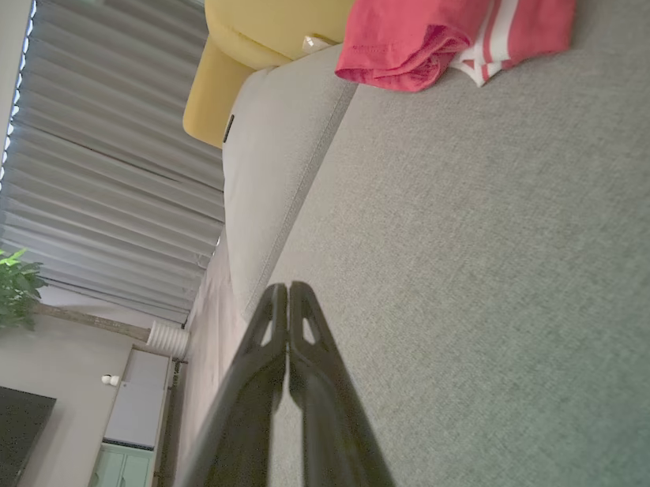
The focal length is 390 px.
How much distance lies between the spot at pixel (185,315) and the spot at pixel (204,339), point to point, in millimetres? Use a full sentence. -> The spot at pixel (204,339) lies at a distance from the spot at pixel (185,315) of about 1517 millimetres.
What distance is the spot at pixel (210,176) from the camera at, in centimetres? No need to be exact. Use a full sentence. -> Relative to the camera, the spot at pixel (210,176) sits at a depth of 379 centimetres.
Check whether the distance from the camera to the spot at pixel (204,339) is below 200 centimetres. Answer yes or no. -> No.
